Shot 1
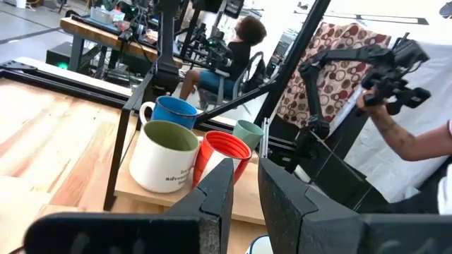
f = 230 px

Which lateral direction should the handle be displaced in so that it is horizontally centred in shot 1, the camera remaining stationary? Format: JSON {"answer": "right"}
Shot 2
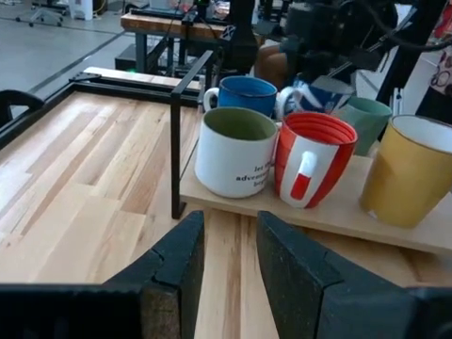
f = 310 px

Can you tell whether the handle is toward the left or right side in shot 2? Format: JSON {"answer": "right"}
